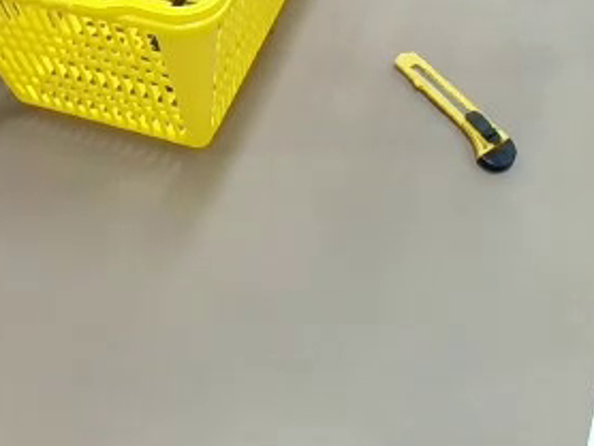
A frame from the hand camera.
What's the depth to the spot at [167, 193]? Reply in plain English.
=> About 618 mm from the camera.
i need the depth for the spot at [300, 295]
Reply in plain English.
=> It's 573 mm away.
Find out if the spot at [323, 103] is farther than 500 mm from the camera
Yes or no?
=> Yes.
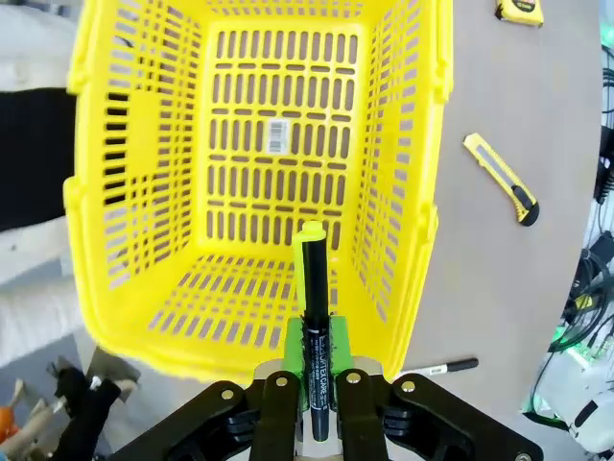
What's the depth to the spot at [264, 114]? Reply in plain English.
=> About 375 mm from the camera.
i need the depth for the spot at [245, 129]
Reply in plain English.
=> It's 379 mm away.
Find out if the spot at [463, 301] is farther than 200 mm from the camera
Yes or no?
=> Yes.
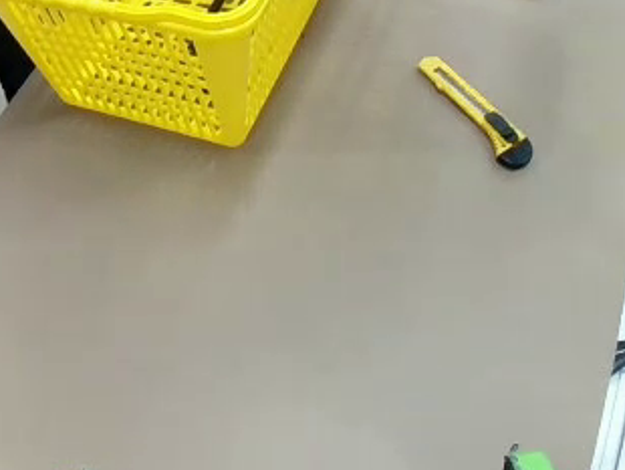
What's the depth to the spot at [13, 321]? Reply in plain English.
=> About 556 mm from the camera.
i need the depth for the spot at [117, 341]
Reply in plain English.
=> It's 549 mm away.
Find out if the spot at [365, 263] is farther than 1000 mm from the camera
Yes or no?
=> No.
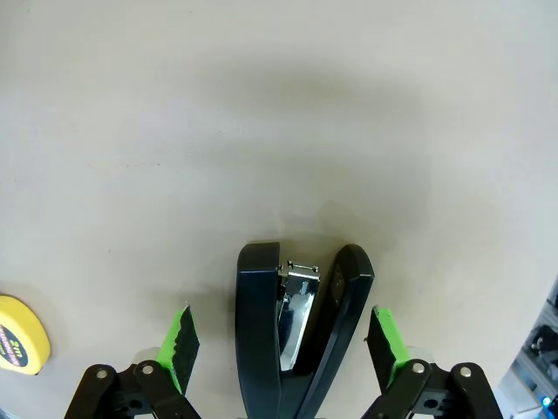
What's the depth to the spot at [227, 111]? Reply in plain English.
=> About 131 mm from the camera.
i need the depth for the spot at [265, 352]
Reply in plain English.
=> It's 136 mm away.
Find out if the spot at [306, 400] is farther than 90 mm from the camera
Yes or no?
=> Yes.
